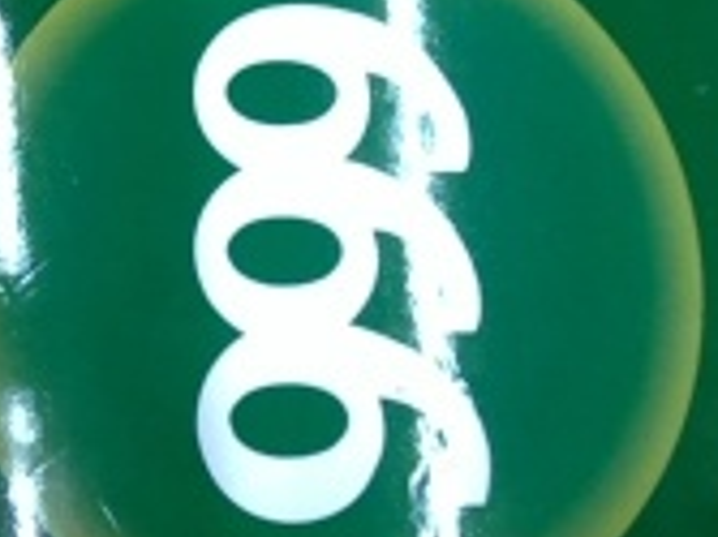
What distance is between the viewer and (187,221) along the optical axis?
0.075 metres

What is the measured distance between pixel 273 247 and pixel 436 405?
0.71 inches

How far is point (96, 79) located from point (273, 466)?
0.113 feet

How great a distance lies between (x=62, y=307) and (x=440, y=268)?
1.20 inches

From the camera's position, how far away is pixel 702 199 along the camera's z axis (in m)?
0.083

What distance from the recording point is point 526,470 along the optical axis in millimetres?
76

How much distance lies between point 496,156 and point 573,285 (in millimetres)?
12

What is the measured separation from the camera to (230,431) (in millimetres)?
72

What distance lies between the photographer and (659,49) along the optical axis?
0.278 ft

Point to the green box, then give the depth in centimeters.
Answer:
(307, 311), 7.5 centimeters

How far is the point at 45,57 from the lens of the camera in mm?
75

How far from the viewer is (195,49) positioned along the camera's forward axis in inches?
3.04

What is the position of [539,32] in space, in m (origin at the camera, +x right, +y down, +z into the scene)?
(0.014, -0.020, 0.083)

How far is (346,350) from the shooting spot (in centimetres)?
7.5

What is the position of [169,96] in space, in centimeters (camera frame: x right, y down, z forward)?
(-1.6, -1.4, 7.6)
